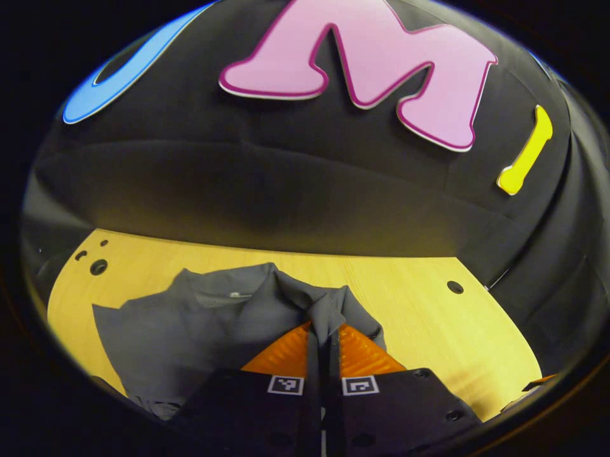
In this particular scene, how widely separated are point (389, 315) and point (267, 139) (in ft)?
1.261

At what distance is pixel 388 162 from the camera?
0.841 feet

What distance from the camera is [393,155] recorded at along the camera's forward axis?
24.7 centimetres

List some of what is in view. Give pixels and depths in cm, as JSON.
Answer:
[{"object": "bunched grey sleeve", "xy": [325, 305], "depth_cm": 14.8}]

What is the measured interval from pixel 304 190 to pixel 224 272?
208 mm

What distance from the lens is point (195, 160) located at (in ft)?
0.764

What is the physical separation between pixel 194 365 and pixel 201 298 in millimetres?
129

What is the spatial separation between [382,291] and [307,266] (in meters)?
0.170

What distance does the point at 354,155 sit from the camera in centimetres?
24.9

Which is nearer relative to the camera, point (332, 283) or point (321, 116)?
point (321, 116)

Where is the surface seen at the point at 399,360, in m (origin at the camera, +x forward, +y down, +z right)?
(0.231, 0.238, 0.144)

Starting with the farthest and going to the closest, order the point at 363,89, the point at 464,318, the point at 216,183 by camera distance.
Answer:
the point at 464,318 → the point at 216,183 → the point at 363,89

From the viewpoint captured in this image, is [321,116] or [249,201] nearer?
[321,116]

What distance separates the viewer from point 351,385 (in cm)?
5.9

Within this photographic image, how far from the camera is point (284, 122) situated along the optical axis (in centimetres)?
20.8

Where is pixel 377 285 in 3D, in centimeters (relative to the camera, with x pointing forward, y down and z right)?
(40.1, 14.1, 15.5)

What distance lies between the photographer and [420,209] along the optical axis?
0.330 m

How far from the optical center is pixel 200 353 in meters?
0.196
